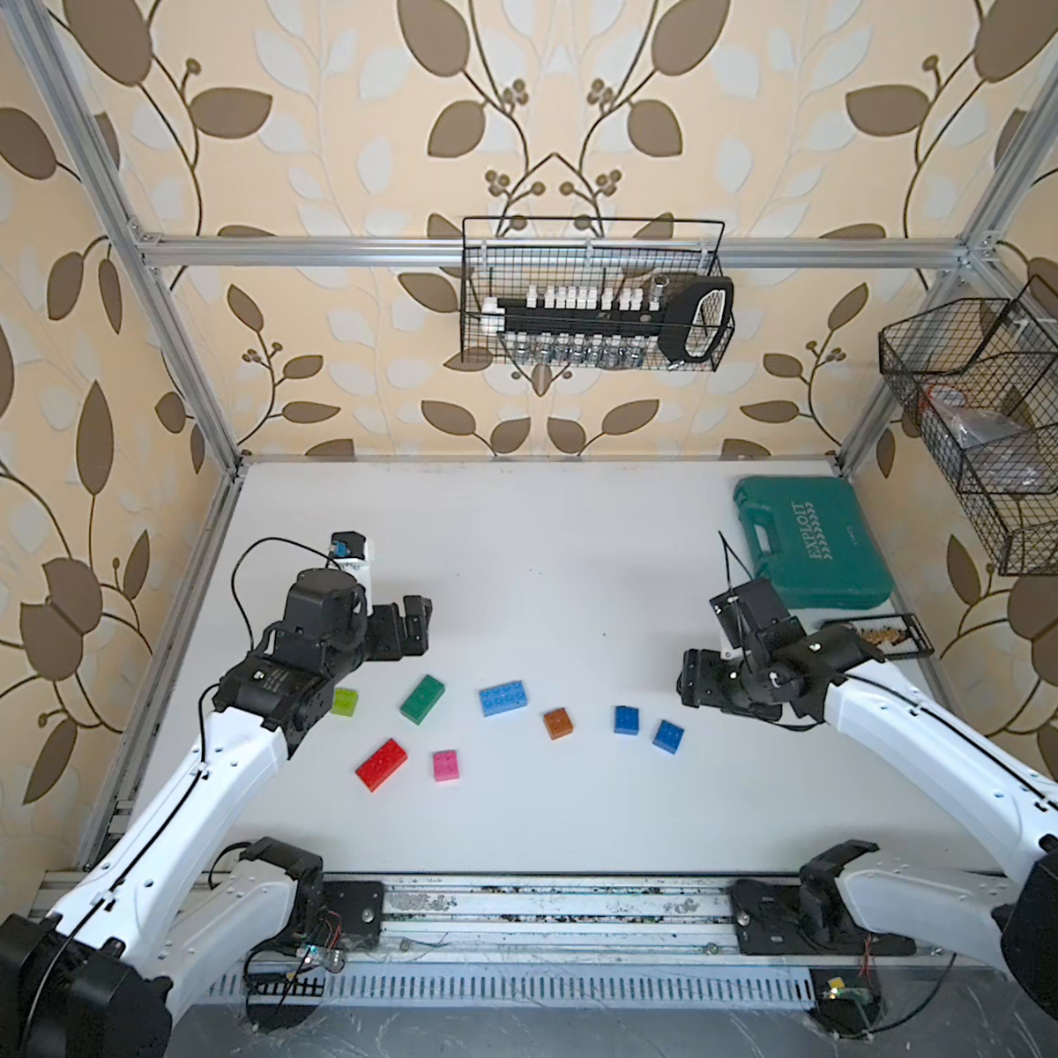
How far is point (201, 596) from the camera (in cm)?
105.5
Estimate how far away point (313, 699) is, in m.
0.567
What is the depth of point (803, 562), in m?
1.029
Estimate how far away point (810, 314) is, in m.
1.028
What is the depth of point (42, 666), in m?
0.768
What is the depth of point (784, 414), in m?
1.179
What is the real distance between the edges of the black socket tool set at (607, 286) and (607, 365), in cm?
10.7
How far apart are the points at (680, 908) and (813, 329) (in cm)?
86.8
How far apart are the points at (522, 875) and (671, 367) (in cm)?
69.4
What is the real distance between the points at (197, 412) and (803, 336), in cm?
104.7
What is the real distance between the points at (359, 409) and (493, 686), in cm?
56.3
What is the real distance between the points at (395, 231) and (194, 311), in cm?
36.1
